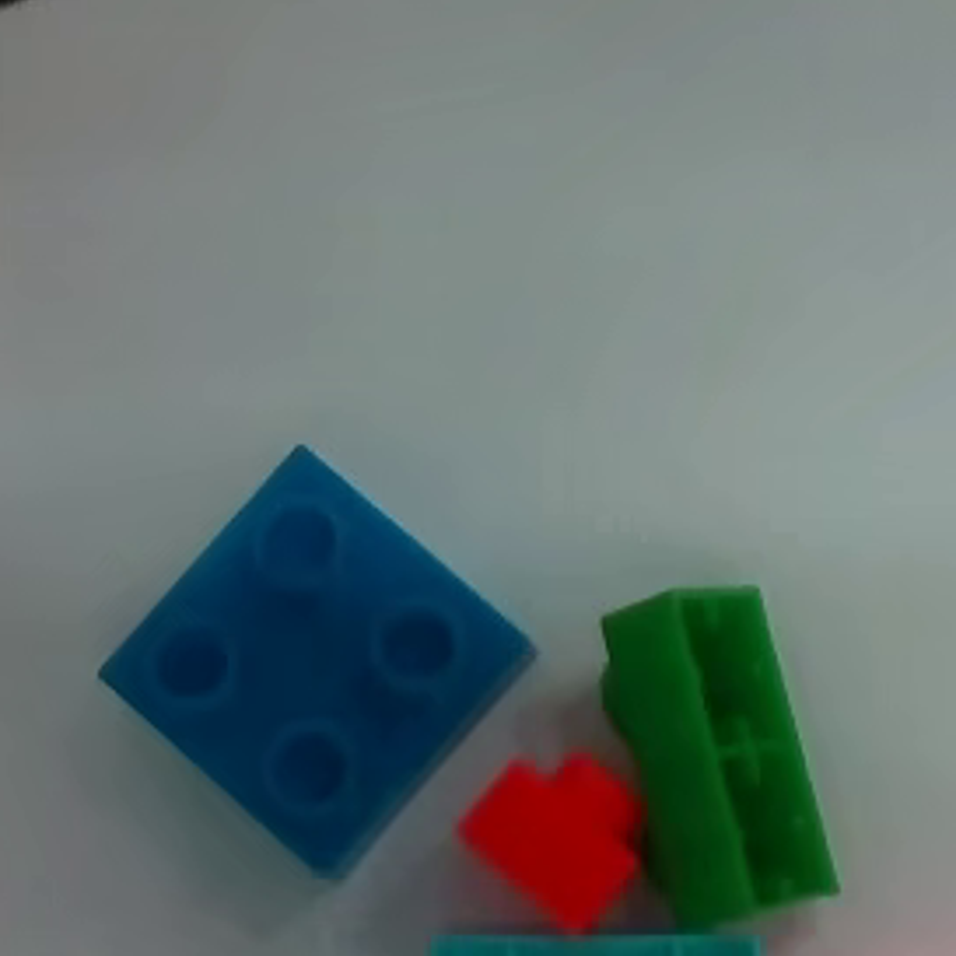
> where is the green block at pixel (695, 684) relative to the blue block at pixel (313, 660) in camera left/right, up/down, forward/back terms? A rough figure will do.
Right 4cm, down 0cm, back 1cm.
> Is the width of the blue block at pixel (313, 660) shorter than 2cm?
No.
